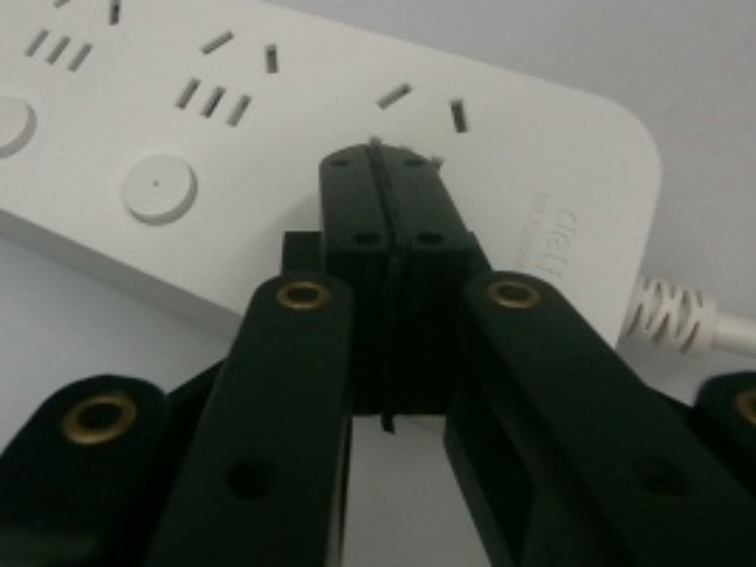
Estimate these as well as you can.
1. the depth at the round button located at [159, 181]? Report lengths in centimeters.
~12 centimeters
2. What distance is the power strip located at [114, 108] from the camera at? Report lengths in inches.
~5 inches
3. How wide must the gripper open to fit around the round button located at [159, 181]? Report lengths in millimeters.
~15 millimeters
